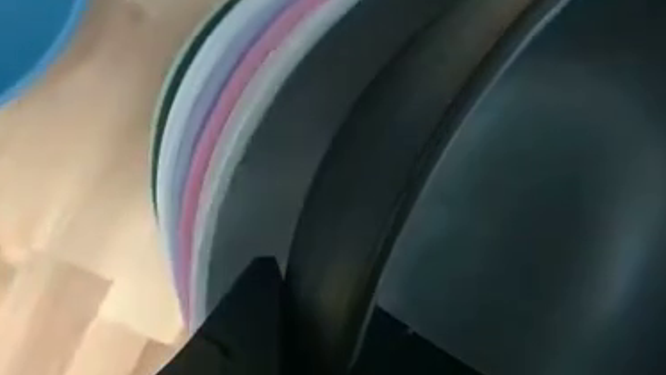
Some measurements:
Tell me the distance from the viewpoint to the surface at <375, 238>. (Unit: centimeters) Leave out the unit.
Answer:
7.3
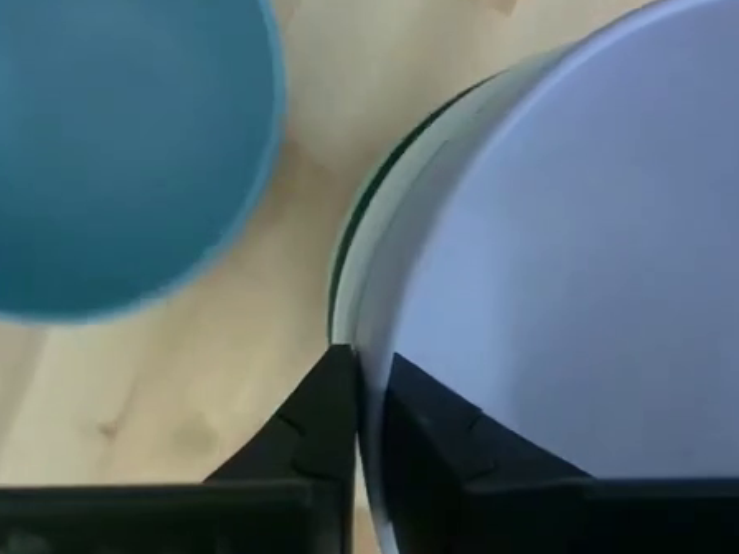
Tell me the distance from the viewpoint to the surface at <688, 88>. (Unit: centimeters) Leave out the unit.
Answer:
11.5
